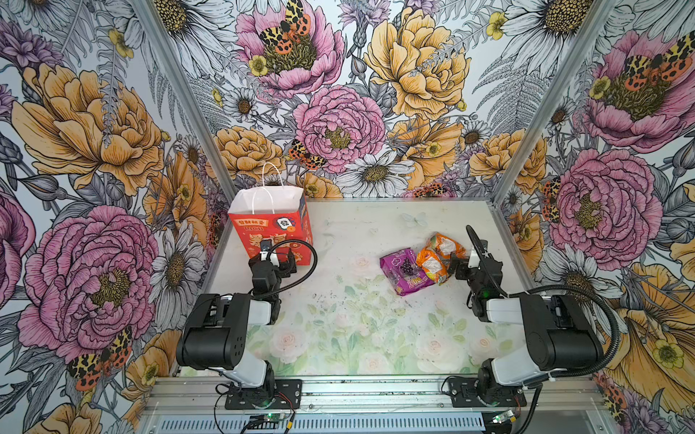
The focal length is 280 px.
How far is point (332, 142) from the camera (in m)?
1.055
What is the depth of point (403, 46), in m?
0.819
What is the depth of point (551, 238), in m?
0.945
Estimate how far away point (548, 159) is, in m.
0.956
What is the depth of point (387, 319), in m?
0.893
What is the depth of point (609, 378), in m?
0.735
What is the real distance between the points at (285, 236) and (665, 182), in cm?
96.1
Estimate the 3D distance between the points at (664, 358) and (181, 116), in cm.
143.8
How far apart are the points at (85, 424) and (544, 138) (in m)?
1.492
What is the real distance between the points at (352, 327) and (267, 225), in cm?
41.8
